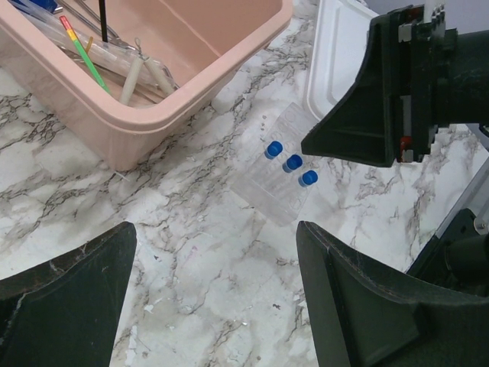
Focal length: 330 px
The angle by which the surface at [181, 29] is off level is 77 degrees.
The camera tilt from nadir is 32 degrees.
